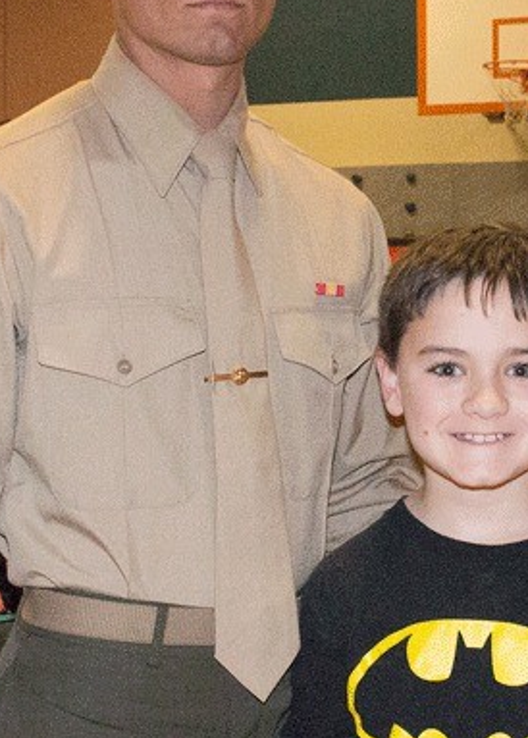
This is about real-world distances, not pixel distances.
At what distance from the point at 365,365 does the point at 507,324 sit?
1.30ft

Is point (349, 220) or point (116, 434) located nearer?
point (116, 434)

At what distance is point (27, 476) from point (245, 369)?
0.31 m

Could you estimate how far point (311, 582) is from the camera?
1849mm

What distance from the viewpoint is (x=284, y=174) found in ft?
7.12

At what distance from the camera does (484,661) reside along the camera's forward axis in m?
1.70

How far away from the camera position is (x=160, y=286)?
1.92m

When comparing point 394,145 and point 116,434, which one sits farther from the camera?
point 394,145

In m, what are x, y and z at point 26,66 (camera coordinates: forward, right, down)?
(14.51, -2.33, -2.96)

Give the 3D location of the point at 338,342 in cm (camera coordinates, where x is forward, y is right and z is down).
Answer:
(208, 10, -4)

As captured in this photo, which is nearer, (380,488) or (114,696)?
(114,696)

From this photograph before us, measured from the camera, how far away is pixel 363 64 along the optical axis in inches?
520

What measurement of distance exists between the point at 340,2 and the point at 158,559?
1199 centimetres

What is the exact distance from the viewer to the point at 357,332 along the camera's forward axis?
2133 mm

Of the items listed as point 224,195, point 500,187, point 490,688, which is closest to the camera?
point 490,688

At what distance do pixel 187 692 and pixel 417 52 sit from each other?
11512 millimetres

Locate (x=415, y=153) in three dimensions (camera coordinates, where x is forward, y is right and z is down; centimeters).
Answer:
(1313, 134, -191)

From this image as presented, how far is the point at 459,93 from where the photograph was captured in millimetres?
12127

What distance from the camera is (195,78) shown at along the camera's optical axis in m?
2.03

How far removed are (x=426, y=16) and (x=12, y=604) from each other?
8.96 m

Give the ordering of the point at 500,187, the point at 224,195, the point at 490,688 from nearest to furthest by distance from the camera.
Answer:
1. the point at 490,688
2. the point at 224,195
3. the point at 500,187

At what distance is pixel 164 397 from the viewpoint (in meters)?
1.87

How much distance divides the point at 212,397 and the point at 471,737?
1.73ft
